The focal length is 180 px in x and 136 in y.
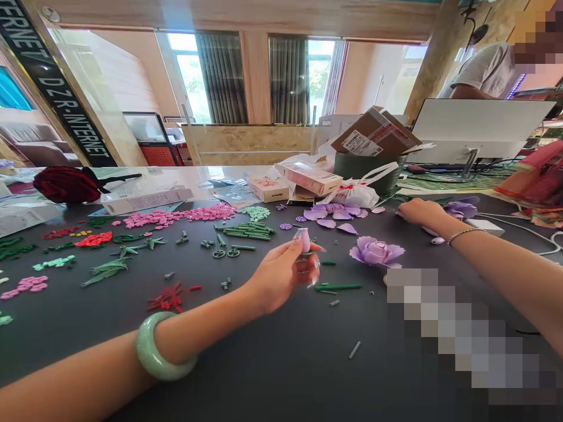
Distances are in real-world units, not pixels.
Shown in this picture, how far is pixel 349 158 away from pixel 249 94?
222.8 centimetres

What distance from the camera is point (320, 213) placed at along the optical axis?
495mm

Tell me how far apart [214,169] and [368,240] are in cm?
843.9

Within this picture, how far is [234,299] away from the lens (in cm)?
19.3

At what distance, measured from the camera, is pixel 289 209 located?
54.7 cm

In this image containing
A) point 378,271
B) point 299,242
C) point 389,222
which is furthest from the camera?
point 389,222

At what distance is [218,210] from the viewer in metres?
0.537

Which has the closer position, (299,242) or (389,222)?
(299,242)

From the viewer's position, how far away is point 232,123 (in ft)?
7.895

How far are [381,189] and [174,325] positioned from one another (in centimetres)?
70.5

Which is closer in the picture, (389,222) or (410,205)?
(410,205)

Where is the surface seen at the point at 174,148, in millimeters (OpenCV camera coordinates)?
(-1965, -1520, 3454)

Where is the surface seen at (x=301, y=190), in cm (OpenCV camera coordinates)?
(7.0, -9.4, 64.6)

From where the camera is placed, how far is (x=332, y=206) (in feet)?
1.690

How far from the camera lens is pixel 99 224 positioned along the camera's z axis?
1.619ft

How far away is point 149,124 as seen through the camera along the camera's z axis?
3.065m

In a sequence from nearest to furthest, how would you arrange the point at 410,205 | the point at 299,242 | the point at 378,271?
the point at 299,242, the point at 378,271, the point at 410,205

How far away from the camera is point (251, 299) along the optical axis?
7.73 inches

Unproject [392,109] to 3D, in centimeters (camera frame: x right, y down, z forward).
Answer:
(181.9, -219.7, 296.3)

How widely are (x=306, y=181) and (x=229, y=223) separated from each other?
272 millimetres

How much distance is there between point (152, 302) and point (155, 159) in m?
3.966

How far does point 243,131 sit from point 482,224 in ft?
8.441
